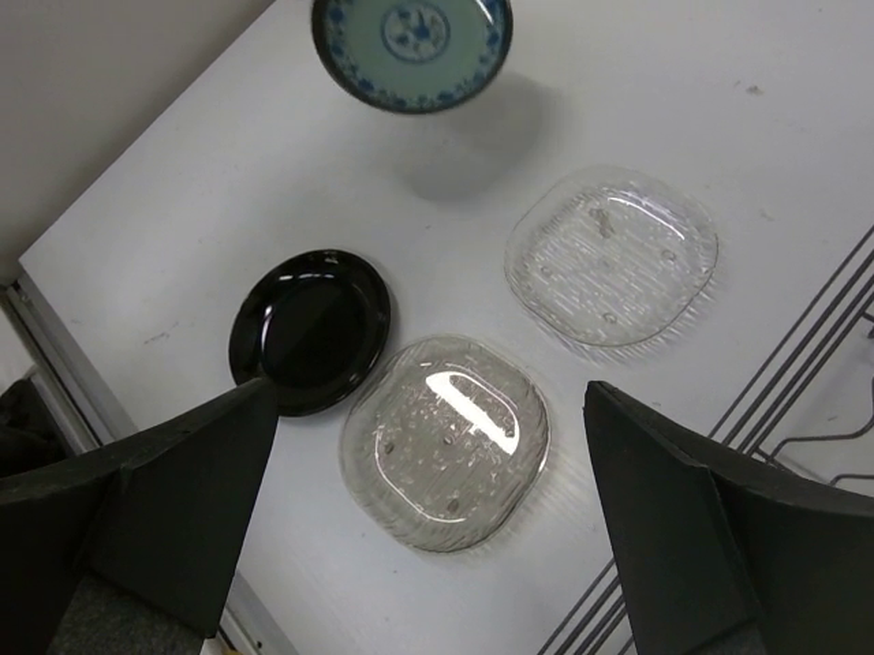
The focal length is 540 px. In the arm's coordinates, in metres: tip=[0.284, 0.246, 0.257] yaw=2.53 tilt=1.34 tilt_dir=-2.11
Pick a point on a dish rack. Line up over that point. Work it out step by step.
Dish rack: at (802, 416)
Spot straight below the gripper: (548, 505)
Error right in the image: about 0.161 m
Error up in the image: about 0.046 m
Image right, in the arm's axes = (cos(yaw), sin(yaw)) = (cos(2.53), sin(2.53)) = (-0.819, 0.574)
Image up, in the arm's axes = (-sin(yaw), cos(yaw)) = (-0.574, -0.819)
Move = error right * image right + error up * image up = 0.161 * (-0.819, 0.574) + 0.046 * (-0.574, -0.819) = (-0.158, 0.055) m
Target = tip + move = (0.284, 0.246) + (-0.158, 0.055) = (0.126, 0.301) m
Length of the move = sqrt((-0.158)^2 + 0.055^2) = 0.167 m
Already lined up (within 0.02 m)? 0.167 >= 0.02, so no
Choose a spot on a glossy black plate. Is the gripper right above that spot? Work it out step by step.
Glossy black plate: at (310, 328)
Spot straight below the gripper: (548, 505)
Error right in the image: about -0.189 m
Error up in the image: about 0.149 m
Image right, in the arm's axes = (cos(yaw), sin(yaw)) = (cos(2.53), sin(2.53)) = (-0.819, 0.574)
Image up, in the arm's axes = (-sin(yaw), cos(yaw)) = (-0.574, -0.819)
Move = error right * image right + error up * image up = -0.189 * (-0.819, 0.574) + 0.149 * (-0.574, -0.819) = (0.069, -0.231) m
Target = tip + move = (0.284, 0.246) + (0.069, -0.231) = (0.353, 0.015) m
Length of the move = sqrt(0.069^2 + (-0.231)^2) = 0.241 m
Lined up (within 0.02 m)? 0.241 >= 0.02, so no
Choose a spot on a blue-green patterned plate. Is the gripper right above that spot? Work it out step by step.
Blue-green patterned plate: at (404, 55)
Spot straight below the gripper: (548, 505)
Error right in the image: about -0.069 m
Error up in the image: about 0.319 m
Image right, in the arm's axes = (cos(yaw), sin(yaw)) = (cos(2.53), sin(2.53)) = (-0.819, 0.574)
Image up, in the arm's axes = (-sin(yaw), cos(yaw)) = (-0.574, -0.819)
Move = error right * image right + error up * image up = -0.069 * (-0.819, 0.574) + 0.319 * (-0.574, -0.819) = (-0.127, -0.301) m
Target = tip + move = (0.284, 0.246) + (-0.127, -0.301) = (0.157, -0.055) m
Length of the move = sqrt((-0.127)^2 + (-0.301)^2) = 0.327 m
Lined up (within 0.02 m)? 0.327 >= 0.02, so no
